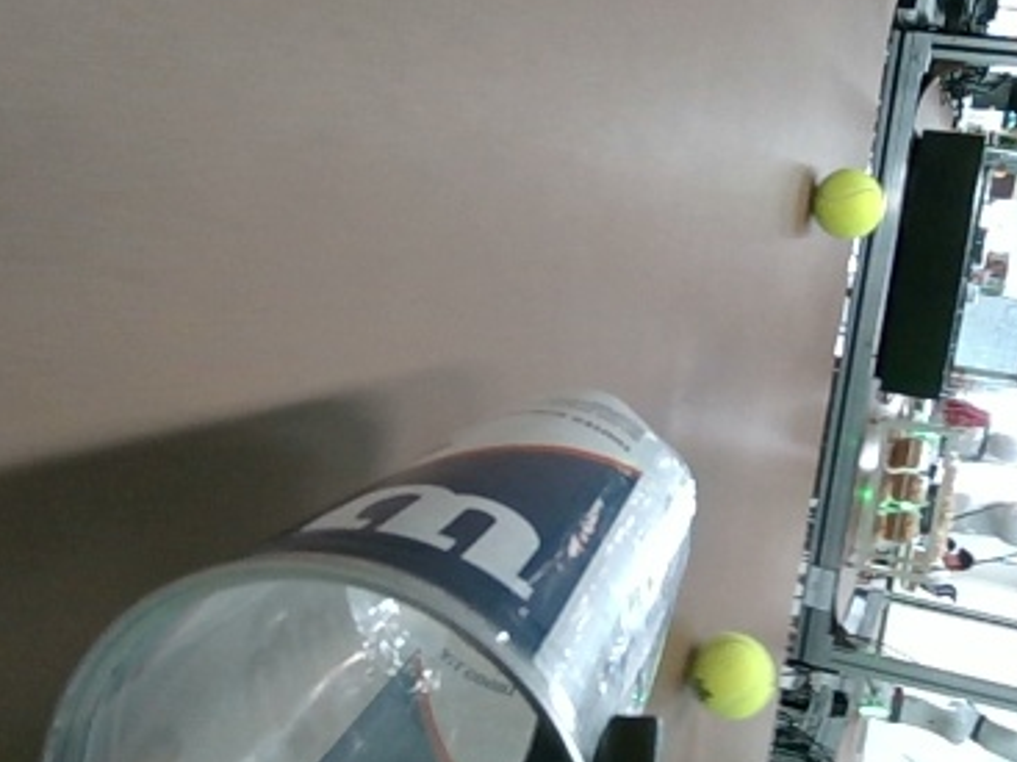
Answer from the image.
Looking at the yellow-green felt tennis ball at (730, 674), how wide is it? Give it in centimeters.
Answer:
About 6.8 centimeters
